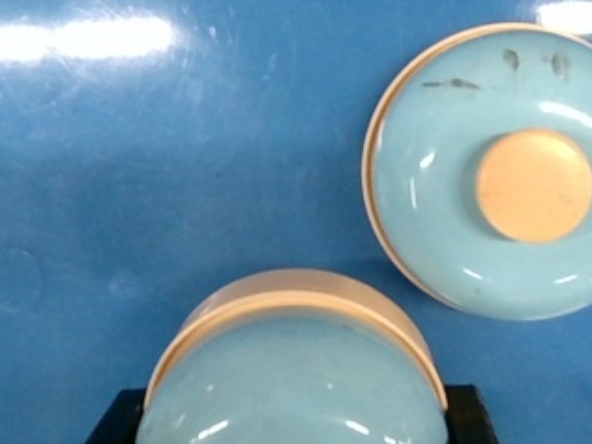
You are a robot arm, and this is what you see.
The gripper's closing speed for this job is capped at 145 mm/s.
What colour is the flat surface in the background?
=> Blue
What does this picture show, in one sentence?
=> Two glossy pale blue rounded objects with tan edges are on a shiny blue surface, one of them at the bottom between the dark tips of a gripper.
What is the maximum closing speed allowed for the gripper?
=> 145 mm/s
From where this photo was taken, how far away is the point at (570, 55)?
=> 5.0 inches from the camera.
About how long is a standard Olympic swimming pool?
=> A standard Olympic swimming pool is 50 metres long.
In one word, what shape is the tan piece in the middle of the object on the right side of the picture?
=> Circle
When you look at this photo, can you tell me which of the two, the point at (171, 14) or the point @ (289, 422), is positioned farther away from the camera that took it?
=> That would be the point at (171, 14).
